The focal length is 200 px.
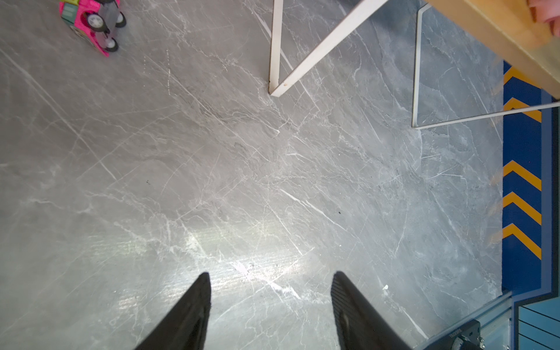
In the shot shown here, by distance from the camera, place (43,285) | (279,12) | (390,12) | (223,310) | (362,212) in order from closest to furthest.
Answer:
1. (43,285)
2. (223,310)
3. (279,12)
4. (362,212)
5. (390,12)

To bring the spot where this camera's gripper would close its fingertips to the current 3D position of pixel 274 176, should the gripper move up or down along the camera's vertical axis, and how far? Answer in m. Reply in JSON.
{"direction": "up", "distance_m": 0.045}

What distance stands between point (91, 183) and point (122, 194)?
0.024 m

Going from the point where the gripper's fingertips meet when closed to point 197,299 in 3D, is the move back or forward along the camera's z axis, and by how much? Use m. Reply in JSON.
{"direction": "back", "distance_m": 0.017}

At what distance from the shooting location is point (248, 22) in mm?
224

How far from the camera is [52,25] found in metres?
0.156

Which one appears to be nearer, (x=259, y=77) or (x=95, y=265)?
(x=95, y=265)

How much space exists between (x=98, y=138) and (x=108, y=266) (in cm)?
10.5

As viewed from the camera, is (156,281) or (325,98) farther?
(325,98)

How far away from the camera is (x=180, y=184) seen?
0.195 metres

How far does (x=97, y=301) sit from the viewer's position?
169mm

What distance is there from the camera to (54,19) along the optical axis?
0.515ft

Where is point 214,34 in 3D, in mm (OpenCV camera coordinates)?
(-62, -136, 208)

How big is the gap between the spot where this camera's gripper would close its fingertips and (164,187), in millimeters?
146

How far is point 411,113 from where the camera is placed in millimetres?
352

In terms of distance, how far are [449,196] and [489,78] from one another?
0.320 meters

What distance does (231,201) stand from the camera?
0.217 meters

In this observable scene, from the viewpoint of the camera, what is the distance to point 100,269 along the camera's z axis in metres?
0.170

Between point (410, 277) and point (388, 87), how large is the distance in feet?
1.038

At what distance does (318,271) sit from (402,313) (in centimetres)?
21.1

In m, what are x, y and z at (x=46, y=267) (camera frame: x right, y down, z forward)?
(-0.180, 0.071, 0.155)

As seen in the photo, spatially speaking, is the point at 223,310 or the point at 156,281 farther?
the point at 223,310

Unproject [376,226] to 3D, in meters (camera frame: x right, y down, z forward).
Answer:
(0.165, 0.082, 0.315)

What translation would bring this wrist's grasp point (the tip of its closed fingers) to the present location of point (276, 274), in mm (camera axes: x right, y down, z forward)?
(5, 68, 146)

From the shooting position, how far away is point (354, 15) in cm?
12.0

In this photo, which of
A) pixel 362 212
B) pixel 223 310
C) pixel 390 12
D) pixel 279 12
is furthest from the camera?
pixel 390 12

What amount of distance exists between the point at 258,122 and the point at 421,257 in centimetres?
38.6
